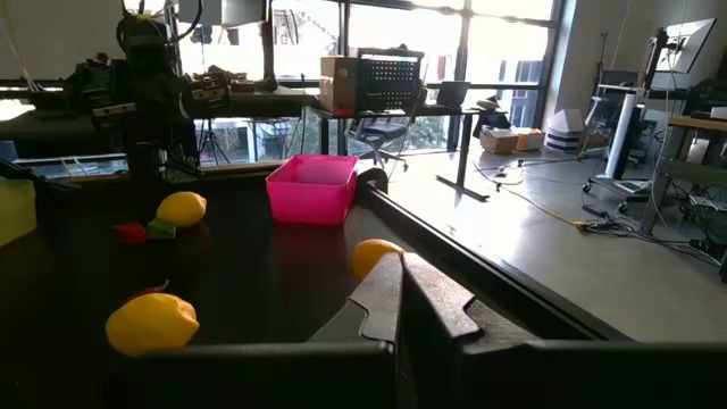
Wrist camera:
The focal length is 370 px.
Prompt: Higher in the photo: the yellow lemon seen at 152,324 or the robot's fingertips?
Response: the robot's fingertips

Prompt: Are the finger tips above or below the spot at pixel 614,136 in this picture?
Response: below

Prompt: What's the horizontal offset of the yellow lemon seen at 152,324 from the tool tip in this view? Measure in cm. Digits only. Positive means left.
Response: +18.5

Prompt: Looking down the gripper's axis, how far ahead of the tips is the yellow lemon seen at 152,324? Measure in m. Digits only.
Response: 0.144

